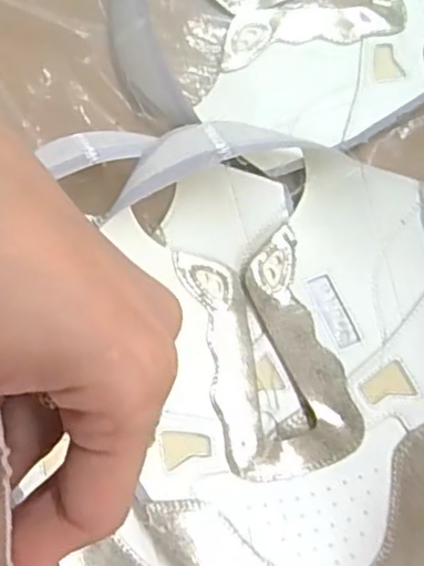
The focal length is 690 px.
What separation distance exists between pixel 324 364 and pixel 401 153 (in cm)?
11.7

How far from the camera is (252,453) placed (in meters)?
0.32

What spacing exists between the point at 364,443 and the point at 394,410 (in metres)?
0.02

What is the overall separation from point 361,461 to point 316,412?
2.7cm

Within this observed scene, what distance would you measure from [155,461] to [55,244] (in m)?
0.18

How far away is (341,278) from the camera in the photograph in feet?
1.12

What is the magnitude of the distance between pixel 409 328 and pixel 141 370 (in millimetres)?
207

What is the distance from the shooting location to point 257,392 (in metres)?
0.34

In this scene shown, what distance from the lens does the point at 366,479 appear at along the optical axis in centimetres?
32.6

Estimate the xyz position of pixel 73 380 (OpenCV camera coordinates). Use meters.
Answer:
(-0.030, 0.021, 0.150)

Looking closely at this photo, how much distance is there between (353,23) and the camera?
0.37 metres

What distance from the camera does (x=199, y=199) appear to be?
1.134 feet

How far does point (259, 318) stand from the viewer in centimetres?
34.3

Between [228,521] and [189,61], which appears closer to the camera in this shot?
[228,521]

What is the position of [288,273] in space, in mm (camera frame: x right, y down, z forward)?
(36, -6, 341)

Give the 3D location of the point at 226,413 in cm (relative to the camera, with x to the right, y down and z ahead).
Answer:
(0.6, 5.8, 32.5)

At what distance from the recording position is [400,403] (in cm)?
32.7

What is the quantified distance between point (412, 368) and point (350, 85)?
0.483ft

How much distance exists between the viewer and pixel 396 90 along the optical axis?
1.193 ft

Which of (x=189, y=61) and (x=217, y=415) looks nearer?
(x=217, y=415)
